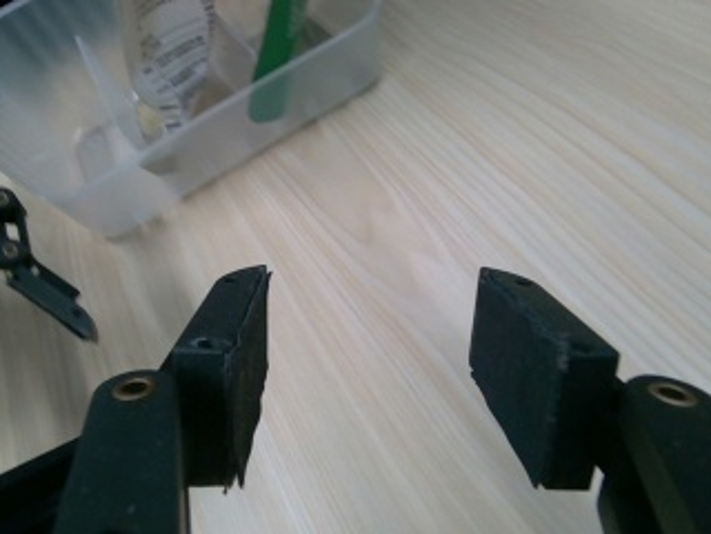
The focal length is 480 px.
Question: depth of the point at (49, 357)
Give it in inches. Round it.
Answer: Roughly 10 in

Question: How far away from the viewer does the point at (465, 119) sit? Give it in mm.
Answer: Roughly 288 mm

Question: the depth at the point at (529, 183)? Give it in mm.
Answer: Roughly 255 mm

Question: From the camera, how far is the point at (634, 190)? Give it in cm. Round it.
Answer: Roughly 24 cm

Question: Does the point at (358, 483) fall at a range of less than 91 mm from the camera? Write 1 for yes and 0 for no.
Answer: 0

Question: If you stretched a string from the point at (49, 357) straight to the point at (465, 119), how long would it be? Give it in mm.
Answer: Roughly 274 mm

